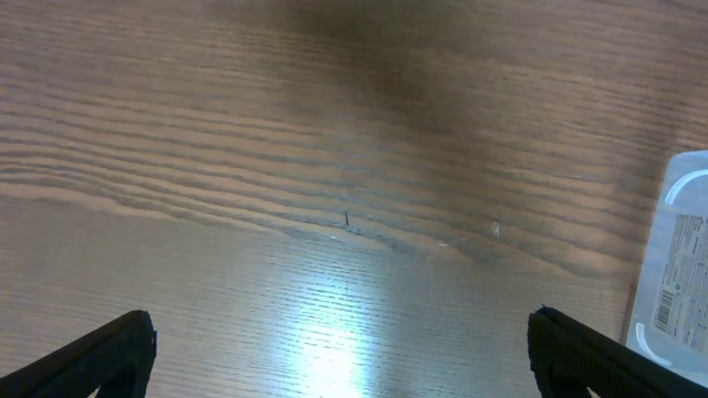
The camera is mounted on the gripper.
Input: Relative to my fingertips, how far to the side is the container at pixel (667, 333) in mm?
Output: 205 mm right.
Input: fingertips to the container, forward component along the tool axis only in mm?
Output: Roughly 101 mm.
